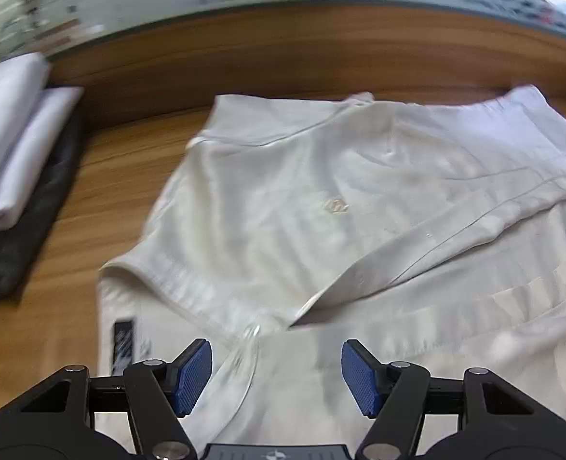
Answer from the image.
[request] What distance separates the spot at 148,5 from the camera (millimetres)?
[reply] 371 mm.
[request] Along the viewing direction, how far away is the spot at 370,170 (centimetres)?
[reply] 35.6 cm.
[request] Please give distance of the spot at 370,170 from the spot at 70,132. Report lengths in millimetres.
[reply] 383 mm.
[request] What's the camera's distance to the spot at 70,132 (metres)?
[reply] 0.412 m.
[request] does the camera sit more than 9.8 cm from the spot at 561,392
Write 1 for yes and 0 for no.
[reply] 1
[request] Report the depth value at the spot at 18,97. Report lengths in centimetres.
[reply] 34.0 cm.
